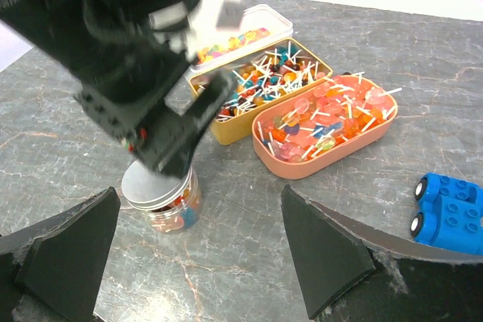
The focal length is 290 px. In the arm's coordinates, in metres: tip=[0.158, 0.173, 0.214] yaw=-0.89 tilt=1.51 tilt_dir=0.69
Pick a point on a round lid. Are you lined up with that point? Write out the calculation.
Round lid: at (150, 189)
Where the gripper would land if it went straight down: (231, 287)
Offset right in the image ≈ -0.077 m
Offset up in the image ≈ 0.087 m
Image right, in the arm's axes = (cos(yaw), sin(yaw)) = (cos(-0.89), sin(-0.89)) = (0.629, -0.777)
Image up, in the arm's axes = (-sin(yaw), cos(yaw)) = (0.777, 0.629)
Move = offset right * image right + offset up * image up = -0.077 * (0.629, -0.777) + 0.087 * (0.777, 0.629) = (0.019, 0.115) m
Target = tip + move = (0.158, 0.173) + (0.019, 0.115) = (0.177, 0.288) m
Distance to move = sqrt(0.019^2 + 0.115^2) = 0.117 m
Lined up (within 0.02 m)? 0.117 >= 0.02, so no
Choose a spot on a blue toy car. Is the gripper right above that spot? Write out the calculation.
Blue toy car: at (447, 228)
Where the gripper would land if it went straight down: (231, 287)
Offset right in the image ≈ 0.218 m
Offset up in the image ≈ 0.039 m
Image right, in the arm's axes = (cos(yaw), sin(yaw)) = (cos(-0.89), sin(-0.89)) = (0.629, -0.777)
Image up, in the arm's axes = (-sin(yaw), cos(yaw)) = (0.777, 0.629)
Move = offset right * image right + offset up * image up = 0.218 * (0.629, -0.777) + 0.039 * (0.777, 0.629) = (0.167, -0.145) m
Target = tip + move = (0.158, 0.173) + (0.167, -0.145) = (0.325, 0.028) m
Distance to move = sqrt(0.167^2 + (-0.145)^2) = 0.221 m
Lined up (within 0.02 m)? 0.221 >= 0.02, so no
